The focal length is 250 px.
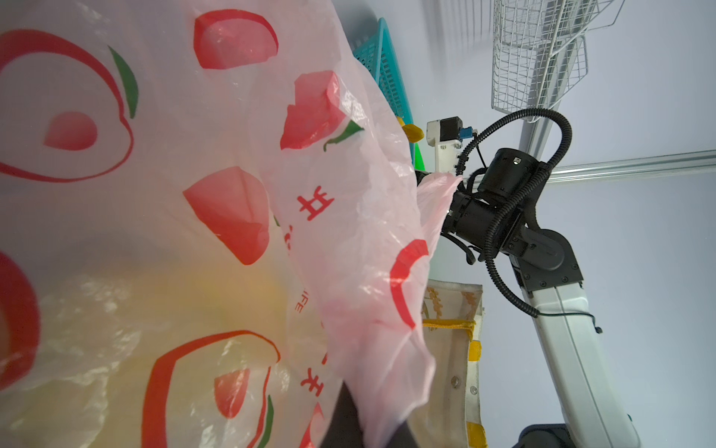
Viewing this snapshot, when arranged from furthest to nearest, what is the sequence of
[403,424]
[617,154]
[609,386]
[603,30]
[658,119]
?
[617,154]
[658,119]
[603,30]
[609,386]
[403,424]

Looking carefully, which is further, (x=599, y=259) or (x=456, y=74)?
(x=599, y=259)

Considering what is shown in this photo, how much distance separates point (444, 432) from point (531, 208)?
11.12 inches

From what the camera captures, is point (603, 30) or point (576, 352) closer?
point (576, 352)

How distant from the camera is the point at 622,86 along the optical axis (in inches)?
19.66

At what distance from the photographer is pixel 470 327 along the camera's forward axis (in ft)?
1.216

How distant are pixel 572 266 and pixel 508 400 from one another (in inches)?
21.21

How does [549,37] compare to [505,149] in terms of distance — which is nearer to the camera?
[505,149]

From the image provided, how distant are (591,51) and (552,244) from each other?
0.396 meters

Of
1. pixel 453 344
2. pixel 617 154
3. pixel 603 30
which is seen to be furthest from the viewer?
pixel 617 154

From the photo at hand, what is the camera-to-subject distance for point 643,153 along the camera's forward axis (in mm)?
654

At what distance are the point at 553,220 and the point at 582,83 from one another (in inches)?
14.36

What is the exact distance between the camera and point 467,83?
0.529 metres

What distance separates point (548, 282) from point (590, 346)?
0.074 meters

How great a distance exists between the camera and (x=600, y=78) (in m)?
0.491

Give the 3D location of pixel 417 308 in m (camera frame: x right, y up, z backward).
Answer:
(0.018, -0.027, -0.082)

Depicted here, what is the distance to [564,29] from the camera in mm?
396

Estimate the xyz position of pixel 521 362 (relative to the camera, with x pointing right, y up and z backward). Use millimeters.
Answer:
(416, -346, -656)

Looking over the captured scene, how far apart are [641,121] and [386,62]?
602mm

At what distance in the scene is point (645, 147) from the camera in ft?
2.086

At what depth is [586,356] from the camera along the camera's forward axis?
0.278 meters

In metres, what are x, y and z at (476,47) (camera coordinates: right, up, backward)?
(0.211, 0.297, -0.462)

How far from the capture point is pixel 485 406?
65.3cm
